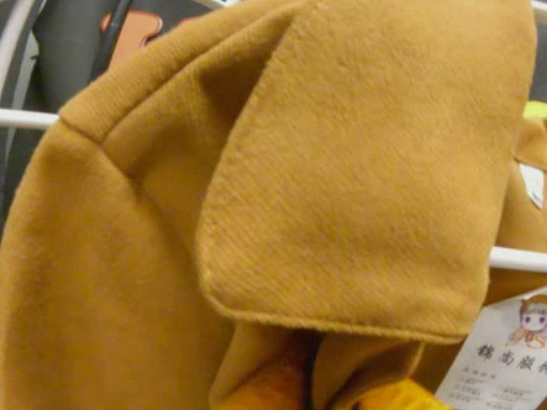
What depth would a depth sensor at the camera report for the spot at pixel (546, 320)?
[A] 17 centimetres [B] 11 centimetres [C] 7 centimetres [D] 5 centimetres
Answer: B
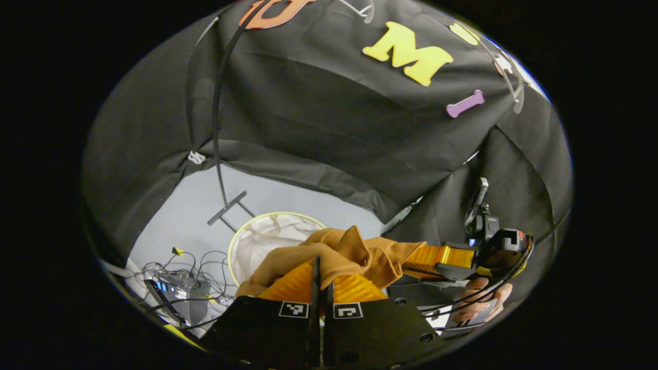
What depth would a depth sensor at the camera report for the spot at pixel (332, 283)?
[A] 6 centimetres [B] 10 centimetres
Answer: B
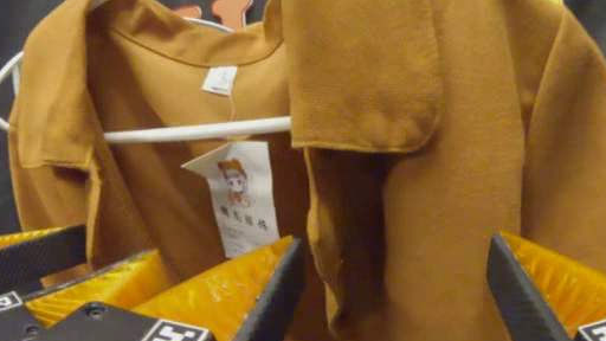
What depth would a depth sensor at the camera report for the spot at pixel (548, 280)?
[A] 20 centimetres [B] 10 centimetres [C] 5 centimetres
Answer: B
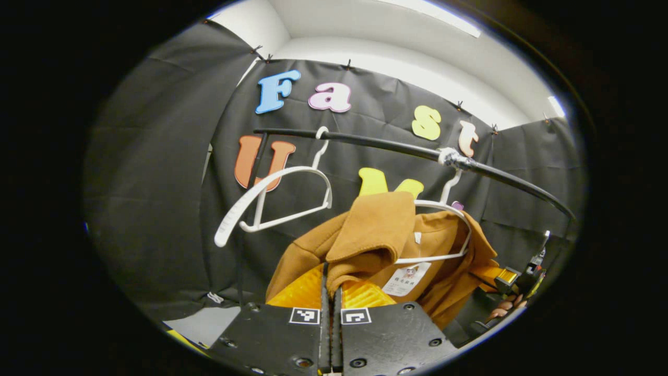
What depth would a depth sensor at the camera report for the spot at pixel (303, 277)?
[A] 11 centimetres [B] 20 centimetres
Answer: A
